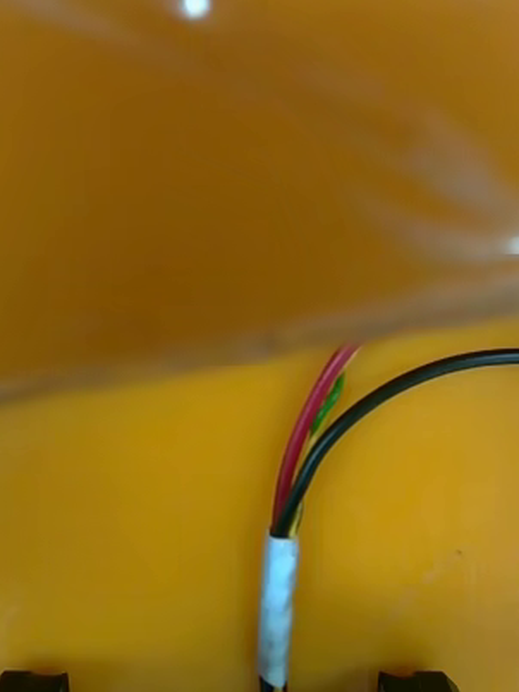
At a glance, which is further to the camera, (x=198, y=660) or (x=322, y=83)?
(x=198, y=660)

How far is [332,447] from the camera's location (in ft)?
0.303

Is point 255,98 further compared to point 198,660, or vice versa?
point 198,660

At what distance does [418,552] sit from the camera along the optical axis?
0.096 m

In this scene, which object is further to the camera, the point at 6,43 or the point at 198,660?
the point at 198,660

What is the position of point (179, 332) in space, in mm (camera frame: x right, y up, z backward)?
(-10, 2, -87)

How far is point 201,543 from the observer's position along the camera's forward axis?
9.5 centimetres

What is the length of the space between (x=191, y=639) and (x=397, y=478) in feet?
0.127

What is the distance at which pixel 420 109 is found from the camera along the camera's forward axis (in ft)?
0.264

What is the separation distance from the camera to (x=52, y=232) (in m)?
0.082

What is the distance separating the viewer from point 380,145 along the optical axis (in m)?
0.081

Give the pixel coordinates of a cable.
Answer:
(279, 605)

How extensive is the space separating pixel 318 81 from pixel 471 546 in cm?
6.6

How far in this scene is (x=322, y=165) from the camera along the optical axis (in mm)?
82

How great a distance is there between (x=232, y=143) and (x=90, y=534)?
56mm

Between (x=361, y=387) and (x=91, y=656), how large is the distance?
0.057 m

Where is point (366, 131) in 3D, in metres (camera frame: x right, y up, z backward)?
(0.012, 0.025, -0.081)

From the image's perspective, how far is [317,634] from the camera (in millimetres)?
99
